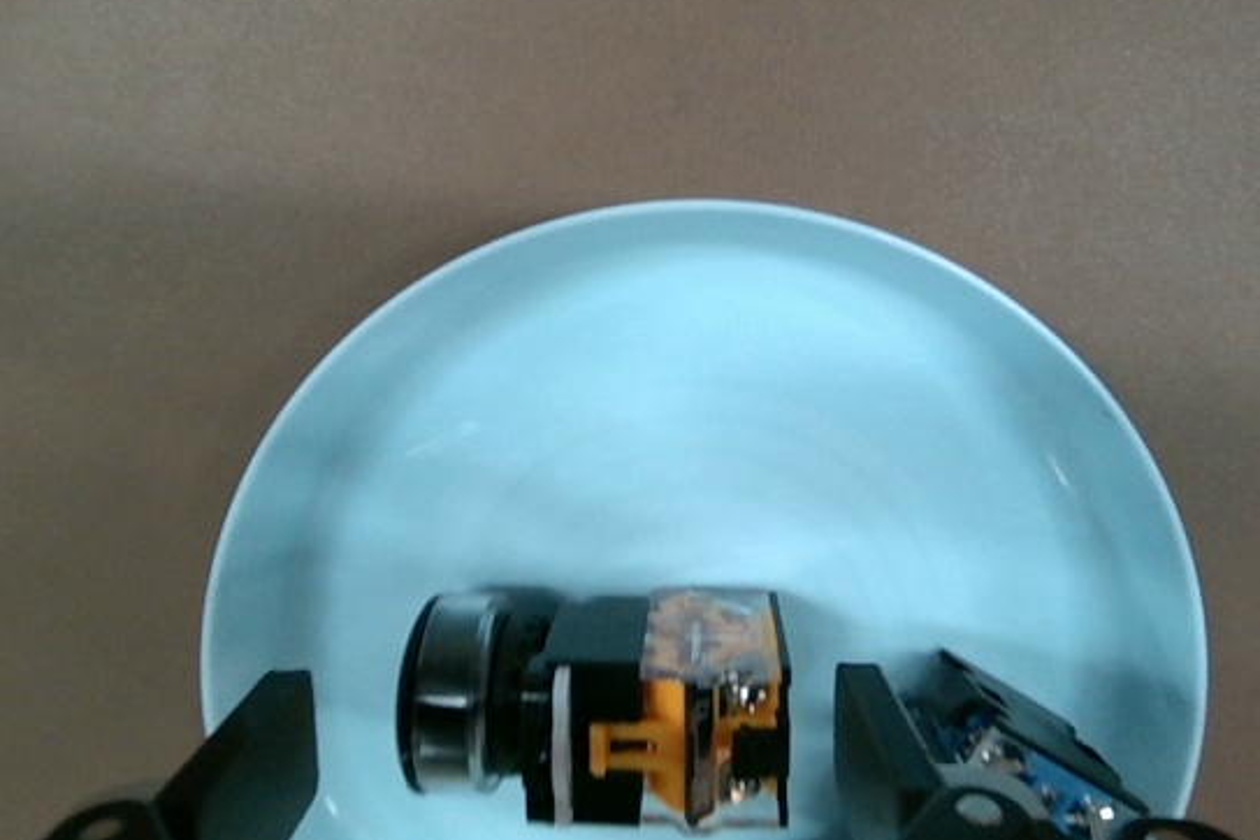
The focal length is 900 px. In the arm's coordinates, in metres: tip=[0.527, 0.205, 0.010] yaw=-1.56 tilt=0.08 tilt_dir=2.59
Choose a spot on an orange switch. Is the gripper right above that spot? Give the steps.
Orange switch: at (609, 711)
Where the gripper would land: (580, 686)
Gap right in the image ≈ 0.007 m
Gap up in the image ≈ 0.005 m, after correcting for the viewing angle (in raw pixels, the point is below the landing spot)
Image right, in the arm's axes = (cos(yaw), sin(yaw)) = (cos(-1.56), sin(-1.56)) = (0.011, -1.000)
Image up, in the arm's axes = (-sin(yaw), cos(yaw)) = (1.000, 0.011)
Move = gap right × image right + gap up × image up = 0.007 × (0.011, -1.000) + 0.005 × (1.000, 0.011) = (0.005, -0.007) m
Goal = tip + move = (0.527, 0.205) + (0.005, -0.007) = (0.532, 0.198) m
Distance to move = √(0.005² + (-0.007)²) = 0.009 m
Lined up (within 0.02 m)? 0.009 < 0.02, so yes
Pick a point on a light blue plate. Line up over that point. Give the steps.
Light blue plate: at (697, 384)
Where the gripper would land: (580, 686)
Gap right in the image ≈ 0.023 m
Gap up in the image ≈ 0.053 m
Image right, in the arm's axes = (cos(yaw), sin(yaw)) = (cos(-1.56), sin(-1.56)) = (0.011, -1.000)
Image up, in the arm's axes = (-sin(yaw), cos(yaw)) = (1.000, 0.011)
Move = gap right × image right + gap up × image up = 0.023 × (0.011, -1.000) + 0.053 × (1.000, 0.011) = (0.053, -0.022) m
Goal = tip + move = (0.527, 0.205) + (0.053, -0.022) = (0.580, 0.183) m
Distance to move = √(0.053² + (-0.022)²) = 0.057 m
Lined up before the move (within 0.02 m)? 0.057 ≥ 0.02, so no
